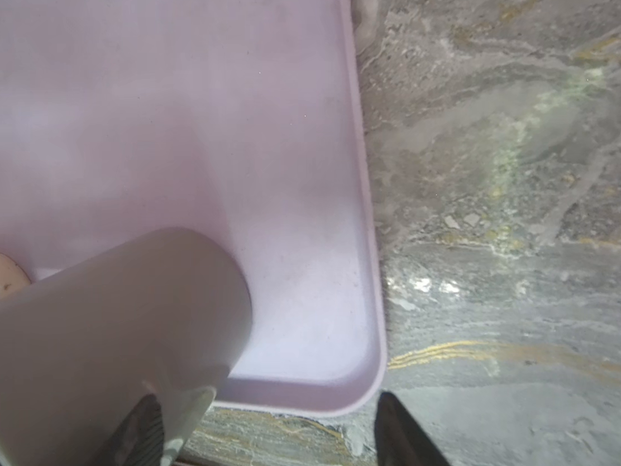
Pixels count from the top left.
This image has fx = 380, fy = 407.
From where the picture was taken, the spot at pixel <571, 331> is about 16 cm away.
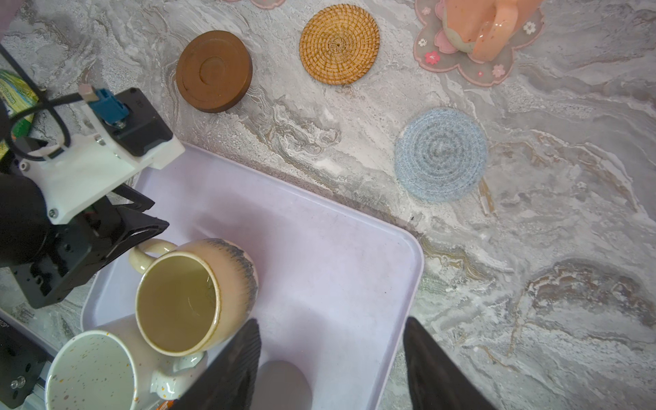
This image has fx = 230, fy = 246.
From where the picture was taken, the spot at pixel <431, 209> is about 28 cm away.
